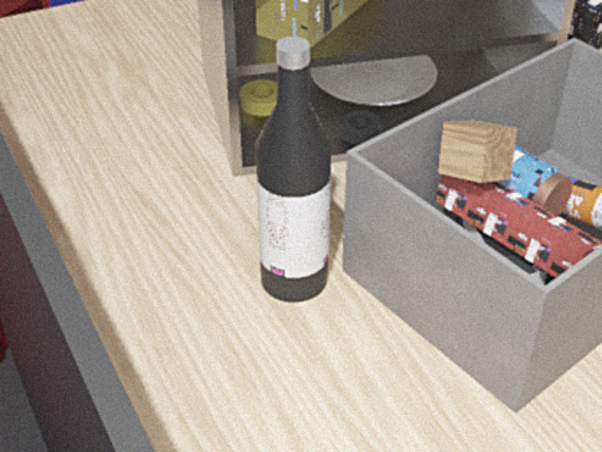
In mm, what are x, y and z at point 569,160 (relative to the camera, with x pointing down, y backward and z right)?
(-88, -1163, 361)

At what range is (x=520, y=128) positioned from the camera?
1.097m

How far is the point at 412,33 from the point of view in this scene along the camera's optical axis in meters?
1.096

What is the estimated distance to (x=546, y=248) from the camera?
888 mm

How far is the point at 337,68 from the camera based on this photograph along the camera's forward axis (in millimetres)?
1303

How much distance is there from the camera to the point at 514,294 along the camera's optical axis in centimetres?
78.2

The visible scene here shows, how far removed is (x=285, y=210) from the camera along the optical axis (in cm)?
88.6

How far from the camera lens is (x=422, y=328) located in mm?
928

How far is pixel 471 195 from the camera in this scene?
0.949 m

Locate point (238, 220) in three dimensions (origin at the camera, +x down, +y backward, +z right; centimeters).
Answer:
(-0.6, -107.6, -7.6)

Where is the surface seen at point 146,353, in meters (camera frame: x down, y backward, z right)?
(0.131, -0.922, -0.159)

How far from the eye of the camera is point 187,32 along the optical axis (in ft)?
4.654
